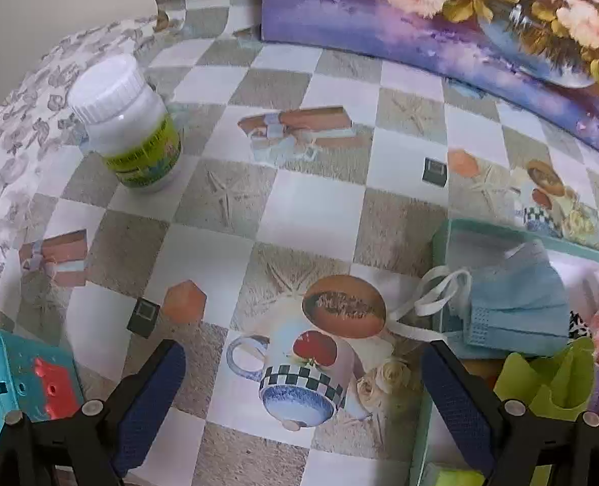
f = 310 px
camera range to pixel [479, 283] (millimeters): 167
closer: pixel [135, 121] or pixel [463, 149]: pixel [135, 121]
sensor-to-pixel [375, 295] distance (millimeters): 195
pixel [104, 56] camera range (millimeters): 324
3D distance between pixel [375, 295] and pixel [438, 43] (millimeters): 273
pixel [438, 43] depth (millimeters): 256
